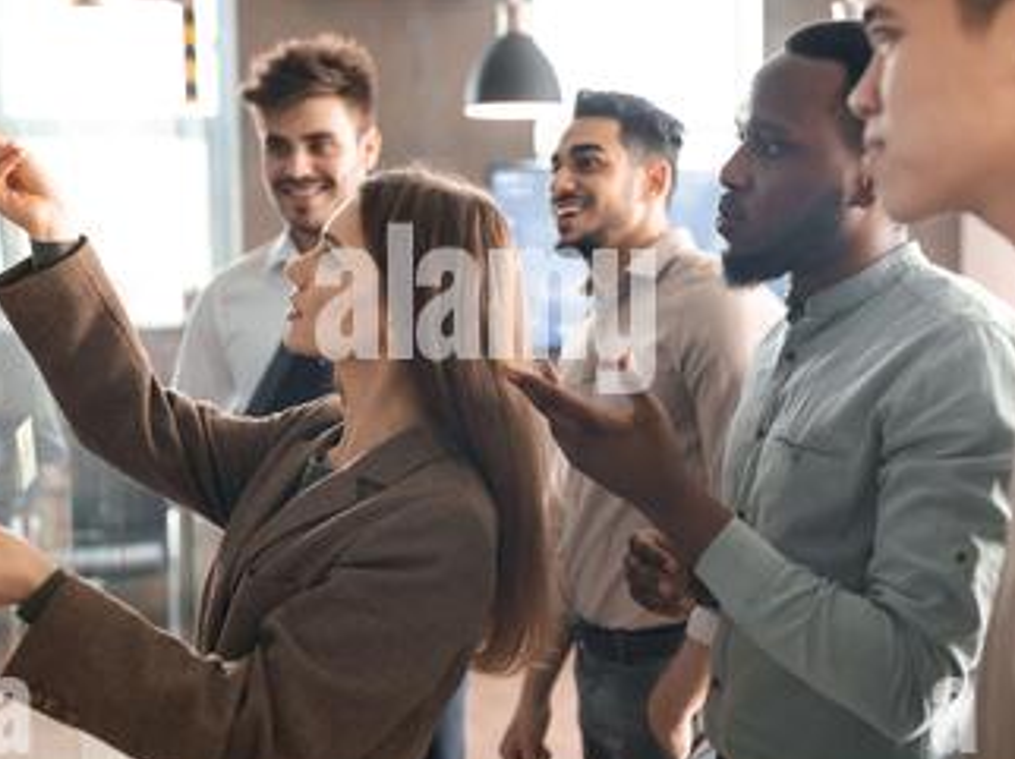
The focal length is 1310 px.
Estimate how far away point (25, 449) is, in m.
1.63
